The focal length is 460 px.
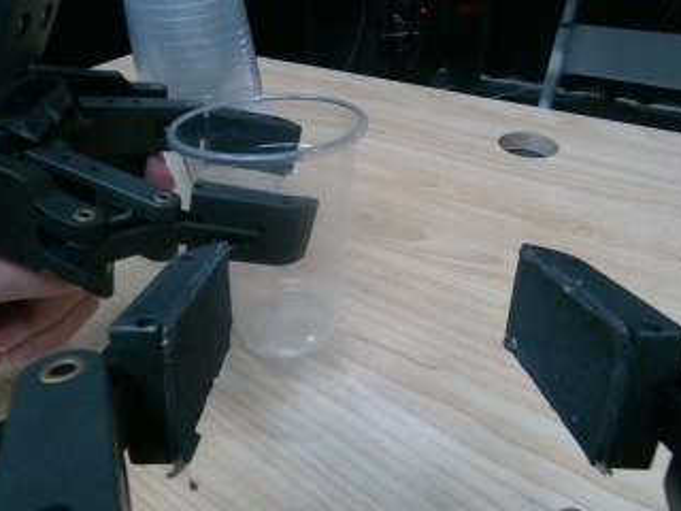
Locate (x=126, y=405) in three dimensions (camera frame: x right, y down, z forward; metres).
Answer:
(-0.034, 0.024, 0.073)

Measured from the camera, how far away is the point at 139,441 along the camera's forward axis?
0.076 m

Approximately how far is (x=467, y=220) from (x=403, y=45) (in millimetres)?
1688

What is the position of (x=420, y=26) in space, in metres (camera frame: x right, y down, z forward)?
(0.308, -0.889, 1.800)

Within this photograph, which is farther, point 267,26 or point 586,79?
point 586,79

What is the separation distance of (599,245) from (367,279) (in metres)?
0.151

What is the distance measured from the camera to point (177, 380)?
0.249 ft

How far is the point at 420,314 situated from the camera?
0.256 m

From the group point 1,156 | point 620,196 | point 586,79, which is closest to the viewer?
point 1,156

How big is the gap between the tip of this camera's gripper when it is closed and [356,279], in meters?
0.165

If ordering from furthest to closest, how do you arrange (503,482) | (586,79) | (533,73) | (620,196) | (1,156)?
(533,73), (586,79), (620,196), (503,482), (1,156)

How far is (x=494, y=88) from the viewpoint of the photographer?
1.977 metres

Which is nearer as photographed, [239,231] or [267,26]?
[239,231]

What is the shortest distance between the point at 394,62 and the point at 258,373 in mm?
1821

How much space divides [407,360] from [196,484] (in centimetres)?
11.0

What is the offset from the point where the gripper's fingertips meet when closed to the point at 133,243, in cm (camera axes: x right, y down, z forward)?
(-6.3, -1.0, 1.4)

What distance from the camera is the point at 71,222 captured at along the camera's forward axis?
114 mm

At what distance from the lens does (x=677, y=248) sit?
0.971ft

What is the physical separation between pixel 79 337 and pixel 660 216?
0.375 metres

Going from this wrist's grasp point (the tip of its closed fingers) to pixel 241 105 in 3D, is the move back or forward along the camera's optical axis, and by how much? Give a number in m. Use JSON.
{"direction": "forward", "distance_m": 0.078}

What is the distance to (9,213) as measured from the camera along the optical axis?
120 mm

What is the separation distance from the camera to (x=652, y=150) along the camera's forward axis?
1.295ft

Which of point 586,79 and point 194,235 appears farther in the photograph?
point 586,79

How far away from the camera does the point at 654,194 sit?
0.343 m

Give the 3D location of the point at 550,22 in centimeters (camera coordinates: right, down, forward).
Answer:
(81.9, -91.3, 182.7)

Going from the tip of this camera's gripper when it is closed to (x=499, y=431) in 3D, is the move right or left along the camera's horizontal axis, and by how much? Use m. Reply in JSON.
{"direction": "right", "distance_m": 0.064}

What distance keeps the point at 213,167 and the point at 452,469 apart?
15.1 cm
